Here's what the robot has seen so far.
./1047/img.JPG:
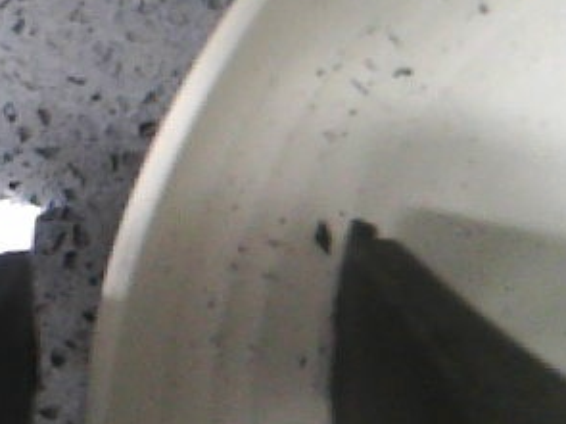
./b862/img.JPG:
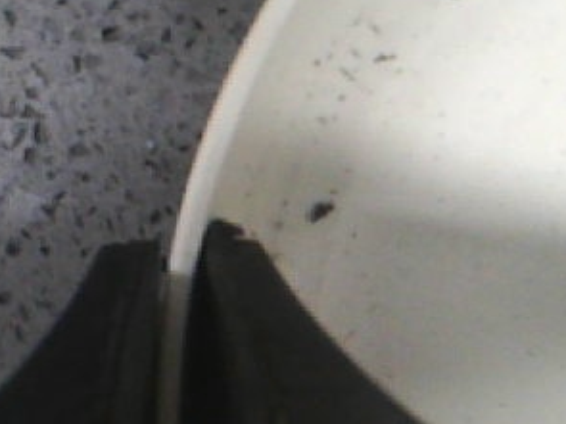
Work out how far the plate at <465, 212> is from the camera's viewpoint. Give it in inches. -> 5.9 in
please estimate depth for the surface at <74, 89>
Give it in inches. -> 5.3 in
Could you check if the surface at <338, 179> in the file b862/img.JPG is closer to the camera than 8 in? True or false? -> true
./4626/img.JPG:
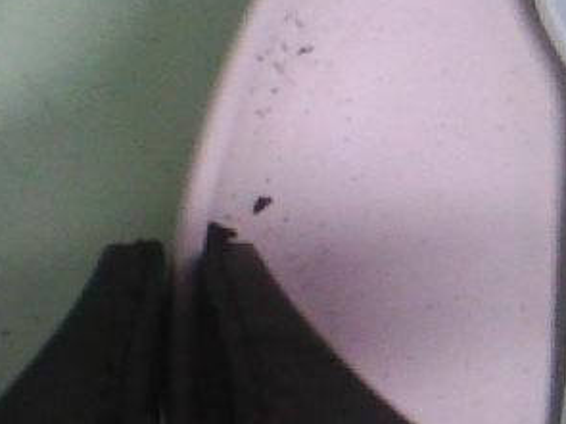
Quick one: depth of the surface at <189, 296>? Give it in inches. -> 4.8 in
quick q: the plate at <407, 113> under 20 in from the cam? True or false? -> true
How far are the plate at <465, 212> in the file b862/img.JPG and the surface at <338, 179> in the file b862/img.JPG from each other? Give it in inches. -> 0.8 in
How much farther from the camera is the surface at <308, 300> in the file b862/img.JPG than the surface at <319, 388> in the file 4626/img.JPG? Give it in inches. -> 2.3 in
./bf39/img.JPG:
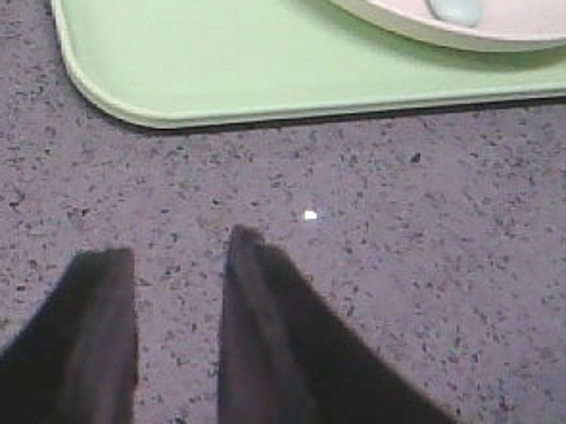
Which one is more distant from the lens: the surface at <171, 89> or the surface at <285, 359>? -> the surface at <171, 89>
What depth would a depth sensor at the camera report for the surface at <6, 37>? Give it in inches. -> 13.1 in
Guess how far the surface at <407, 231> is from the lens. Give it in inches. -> 13.2 in
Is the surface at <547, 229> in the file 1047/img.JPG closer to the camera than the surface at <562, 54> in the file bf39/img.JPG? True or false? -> true
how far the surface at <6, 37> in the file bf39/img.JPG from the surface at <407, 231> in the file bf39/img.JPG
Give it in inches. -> 6.3 in
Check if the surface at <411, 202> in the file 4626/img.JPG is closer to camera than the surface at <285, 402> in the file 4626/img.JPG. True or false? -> false
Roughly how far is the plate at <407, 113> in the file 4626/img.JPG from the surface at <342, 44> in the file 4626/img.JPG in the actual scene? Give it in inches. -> 0.8 in
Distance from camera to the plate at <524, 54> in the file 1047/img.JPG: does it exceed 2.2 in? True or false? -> true
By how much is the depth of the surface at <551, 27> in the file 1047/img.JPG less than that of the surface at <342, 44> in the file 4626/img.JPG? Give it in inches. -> 1.3 in
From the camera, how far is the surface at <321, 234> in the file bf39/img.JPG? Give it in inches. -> 12.7 in
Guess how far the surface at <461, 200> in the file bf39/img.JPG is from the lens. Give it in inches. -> 13.7 in
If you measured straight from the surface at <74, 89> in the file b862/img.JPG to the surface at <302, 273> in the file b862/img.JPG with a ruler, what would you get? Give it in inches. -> 1.7 in
